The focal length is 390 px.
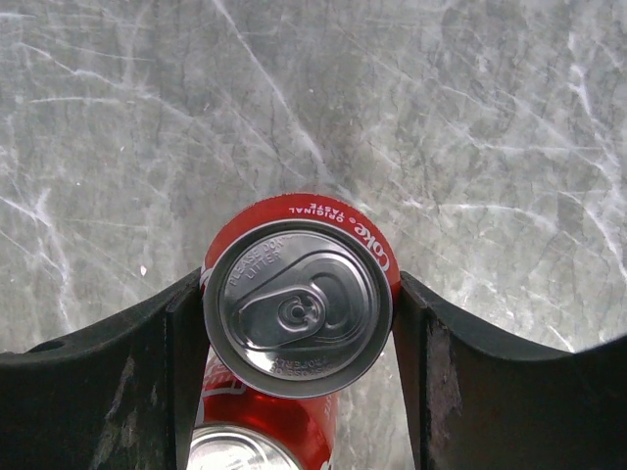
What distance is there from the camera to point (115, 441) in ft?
0.229

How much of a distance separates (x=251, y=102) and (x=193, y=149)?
44 mm

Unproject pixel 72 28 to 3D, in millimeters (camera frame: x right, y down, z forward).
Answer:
(-144, -117, 220)

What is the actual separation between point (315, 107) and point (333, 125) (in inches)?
0.56

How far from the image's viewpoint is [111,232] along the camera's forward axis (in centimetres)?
23.9

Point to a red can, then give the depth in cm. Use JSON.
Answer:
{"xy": [297, 292], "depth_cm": 10.9}

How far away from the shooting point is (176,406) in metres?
0.096

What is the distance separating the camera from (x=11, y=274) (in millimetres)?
251

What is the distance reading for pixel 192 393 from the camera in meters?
0.110

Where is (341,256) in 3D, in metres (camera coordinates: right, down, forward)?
(0.006, 0.007, 0.111)

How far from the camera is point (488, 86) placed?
0.663 feet

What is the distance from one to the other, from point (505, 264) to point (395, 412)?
11.3cm

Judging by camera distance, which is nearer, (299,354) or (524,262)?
(299,354)

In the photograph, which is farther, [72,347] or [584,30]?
[584,30]

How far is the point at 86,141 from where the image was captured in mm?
230

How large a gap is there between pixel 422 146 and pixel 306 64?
78 millimetres

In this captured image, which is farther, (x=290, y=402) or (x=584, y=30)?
(x=584, y=30)

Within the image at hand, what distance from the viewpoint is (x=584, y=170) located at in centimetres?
20.4
